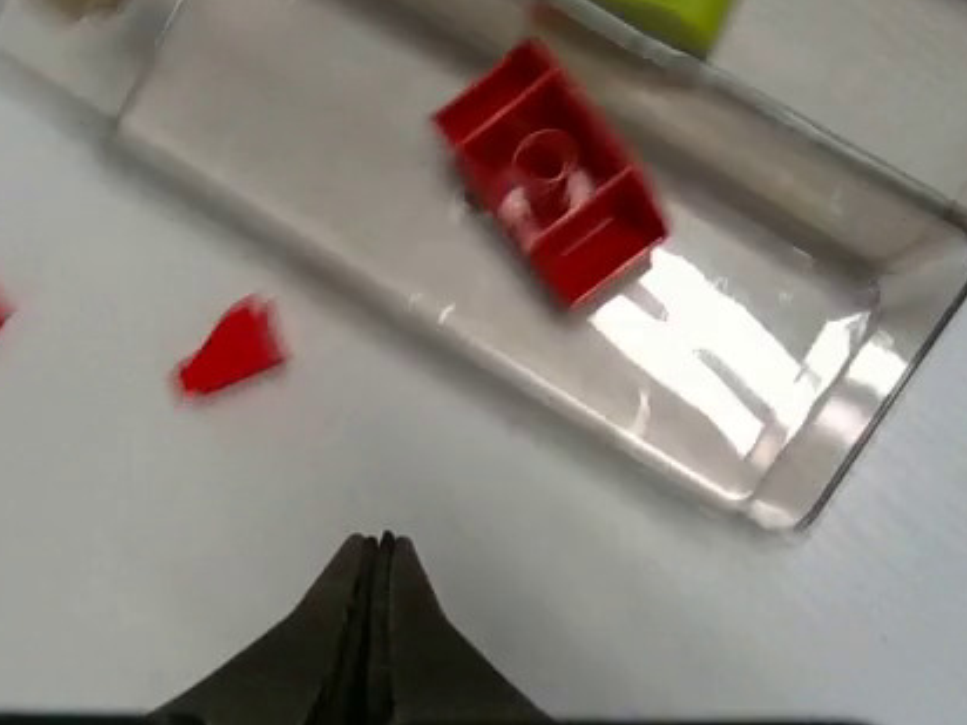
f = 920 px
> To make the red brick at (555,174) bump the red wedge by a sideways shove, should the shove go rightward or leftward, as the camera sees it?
leftward
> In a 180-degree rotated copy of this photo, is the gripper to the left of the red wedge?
yes
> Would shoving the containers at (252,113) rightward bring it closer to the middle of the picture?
yes
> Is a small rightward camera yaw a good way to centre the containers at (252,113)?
no
